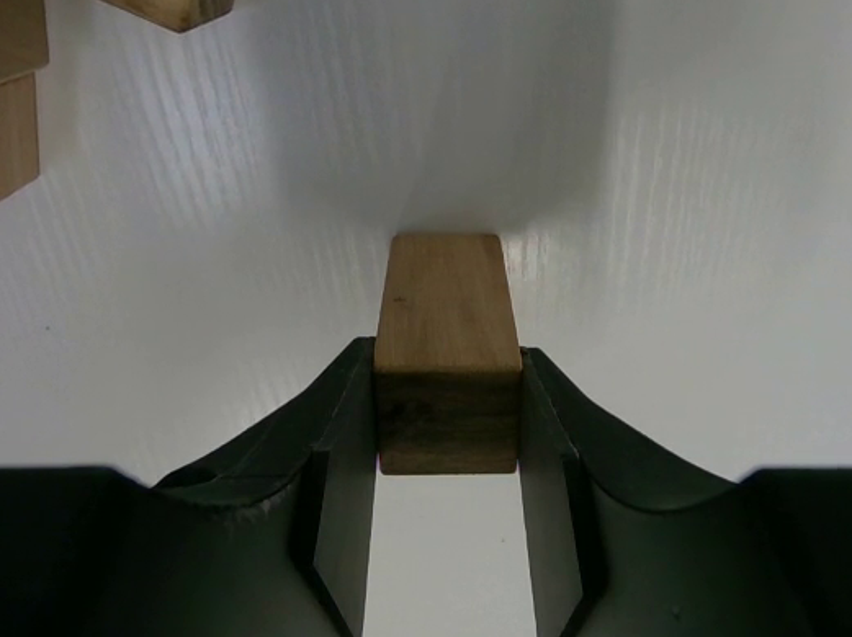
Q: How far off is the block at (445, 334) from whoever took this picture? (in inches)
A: 5 in
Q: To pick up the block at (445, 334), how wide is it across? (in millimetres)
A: 29 mm
